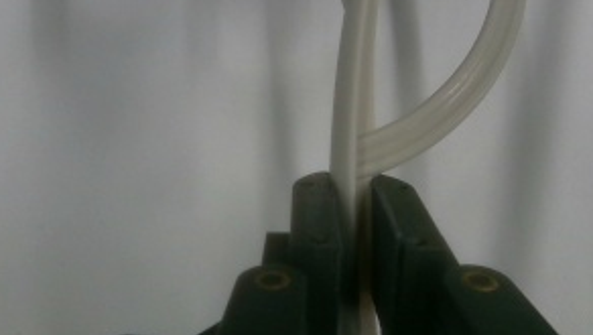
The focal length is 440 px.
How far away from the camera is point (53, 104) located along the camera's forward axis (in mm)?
155

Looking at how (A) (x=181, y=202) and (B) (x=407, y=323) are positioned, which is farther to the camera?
(A) (x=181, y=202)

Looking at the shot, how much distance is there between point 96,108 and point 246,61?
0.055m

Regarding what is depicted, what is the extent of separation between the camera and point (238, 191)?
15.5 centimetres

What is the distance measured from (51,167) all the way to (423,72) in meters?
0.136

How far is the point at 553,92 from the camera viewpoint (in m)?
0.167

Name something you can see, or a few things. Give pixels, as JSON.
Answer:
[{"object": "hanger", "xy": [350, 88]}]

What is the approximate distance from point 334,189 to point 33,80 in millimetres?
125

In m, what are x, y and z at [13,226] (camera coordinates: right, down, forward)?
(-0.094, 0.020, 0.149)

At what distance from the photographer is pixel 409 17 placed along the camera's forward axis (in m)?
0.167

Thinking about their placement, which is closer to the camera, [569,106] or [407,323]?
[407,323]

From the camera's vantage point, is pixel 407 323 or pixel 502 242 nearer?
pixel 407 323

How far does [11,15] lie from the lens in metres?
0.159

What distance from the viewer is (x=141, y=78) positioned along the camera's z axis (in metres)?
0.158

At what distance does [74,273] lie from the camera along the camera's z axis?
148 mm

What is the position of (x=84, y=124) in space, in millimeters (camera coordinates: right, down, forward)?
(-73, -15, 155)

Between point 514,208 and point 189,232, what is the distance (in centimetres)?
11.7

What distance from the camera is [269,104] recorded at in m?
0.159
